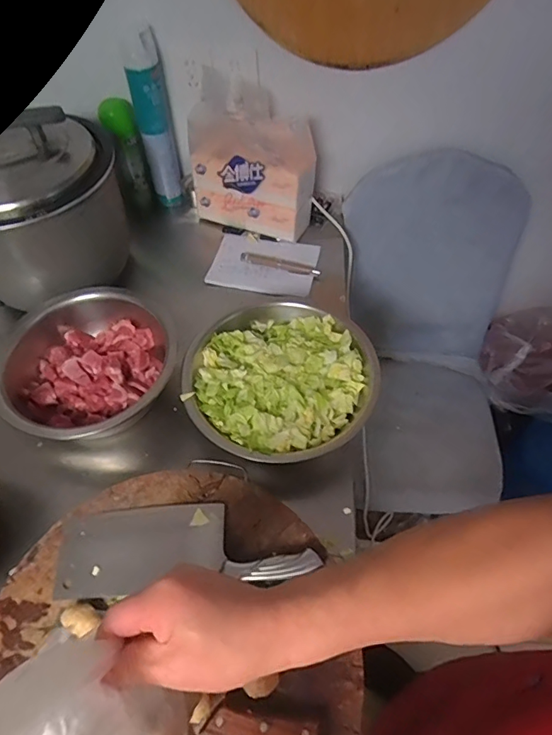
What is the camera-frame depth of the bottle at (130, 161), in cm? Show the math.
Edge pixels: (109, 97), (148, 213)
True span across the view ≈ 26.4 cm
Span in the image = sqrt((148 - 109)^2 + (213 - 97)^2) = 122 px
Focal length ≈ 470 px
Distance = focal length * true span / span in the image = 470 * 26.4 / 122 = 101.7 cm
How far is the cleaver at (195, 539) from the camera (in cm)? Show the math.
Edge pixels: (53, 585), (322, 558)
True span across the view ≈ 33.1 cm
Span in the image = sqrt((322 - 53)^2 + (585 - 558)^2) = 270 px
Distance = focal length * true span / span in the image = 470 * 33.1 / 270 = 57.6 cm
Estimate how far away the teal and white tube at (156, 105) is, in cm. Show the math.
Edge pixels: (135, 26), (171, 208)
True span across the view ≈ 38.4 cm
Span in the image = sqrt((171 - 135)^2 + (208 - 26)^2) = 186 px
Distance = focal length * true span / span in the image = 470 * 38.4 / 186 = 97.0 cm
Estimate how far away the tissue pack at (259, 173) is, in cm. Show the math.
Edge pixels: (198, 104), (296, 241)
True span across the view ≈ 34.4 cm
Span in the image = sqrt((296 - 198)^2 + (241 - 104)^2) = 168 px
Distance = focal length * true span / span in the image = 470 * 34.4 / 168 = 96.2 cm
